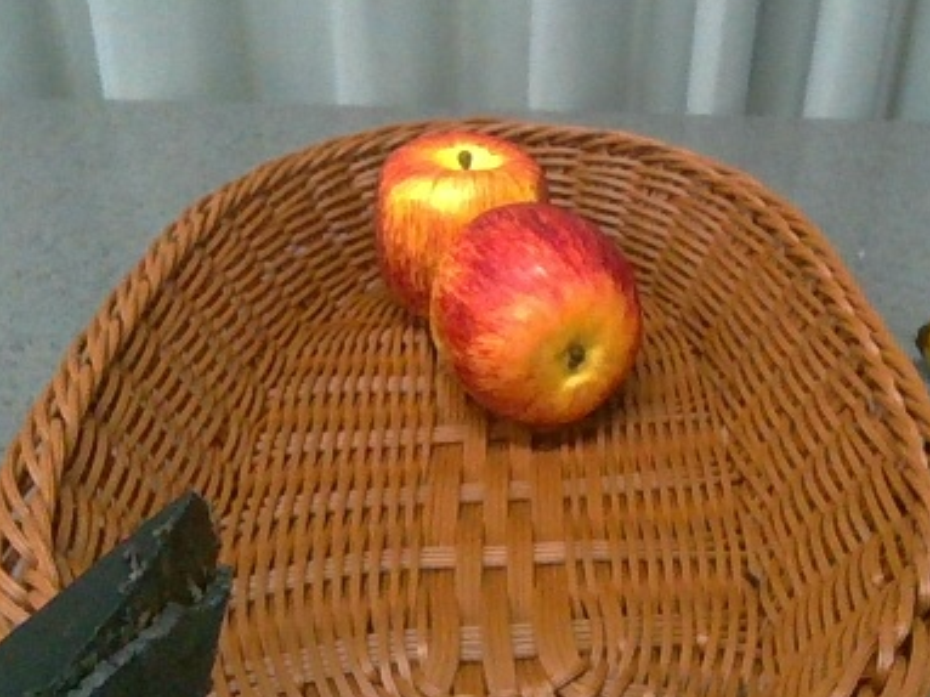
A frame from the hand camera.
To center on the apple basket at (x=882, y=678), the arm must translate right.
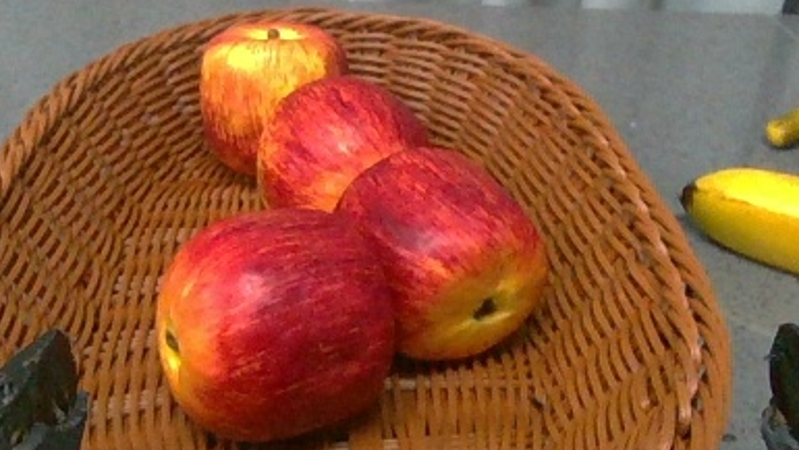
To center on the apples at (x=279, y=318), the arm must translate left.
